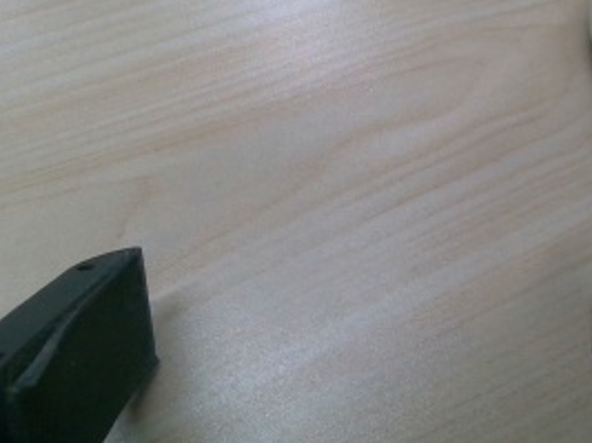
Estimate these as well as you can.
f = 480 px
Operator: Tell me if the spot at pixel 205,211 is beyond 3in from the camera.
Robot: Yes.
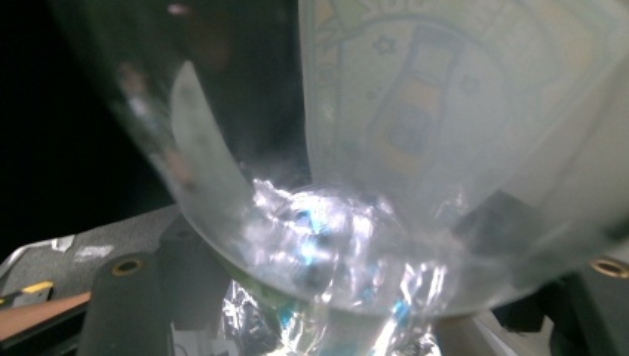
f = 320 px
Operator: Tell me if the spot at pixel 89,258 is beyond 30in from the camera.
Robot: Yes.
